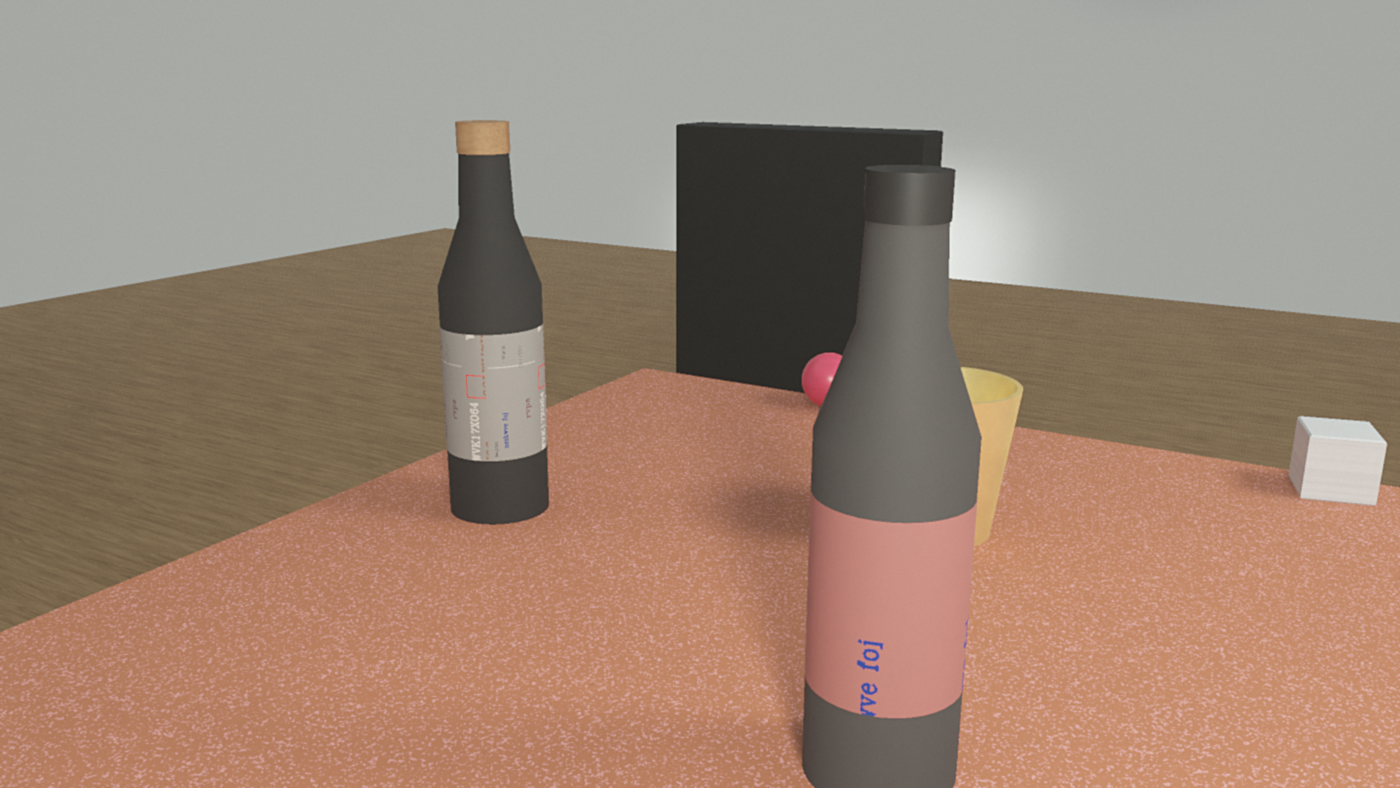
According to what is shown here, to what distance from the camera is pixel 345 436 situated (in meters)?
3.092

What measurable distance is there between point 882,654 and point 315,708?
0.810 feet

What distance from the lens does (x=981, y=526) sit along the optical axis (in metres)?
0.660

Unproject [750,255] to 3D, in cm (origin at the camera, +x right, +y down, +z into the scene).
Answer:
(13.9, -38.0, 320.3)

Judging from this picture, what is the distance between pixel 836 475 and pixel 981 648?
19.2 centimetres

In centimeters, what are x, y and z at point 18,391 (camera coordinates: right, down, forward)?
(-203.6, -0.7, 348.8)

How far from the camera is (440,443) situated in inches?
119.66

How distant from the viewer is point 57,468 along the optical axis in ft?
9.336

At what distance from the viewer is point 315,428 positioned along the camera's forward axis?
315.6 centimetres

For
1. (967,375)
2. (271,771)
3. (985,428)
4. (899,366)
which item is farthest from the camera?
(967,375)

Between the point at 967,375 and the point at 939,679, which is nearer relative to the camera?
the point at 939,679

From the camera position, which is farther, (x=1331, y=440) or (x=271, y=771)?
(x=1331, y=440)

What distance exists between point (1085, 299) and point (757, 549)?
4.520m

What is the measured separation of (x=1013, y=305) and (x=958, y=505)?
4.519 m

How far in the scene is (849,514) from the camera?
40.3cm

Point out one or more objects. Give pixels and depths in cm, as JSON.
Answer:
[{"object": "bottle", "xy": [892, 510], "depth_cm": 39.6}]

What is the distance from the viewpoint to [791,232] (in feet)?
10.248

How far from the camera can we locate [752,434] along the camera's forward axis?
0.856 meters
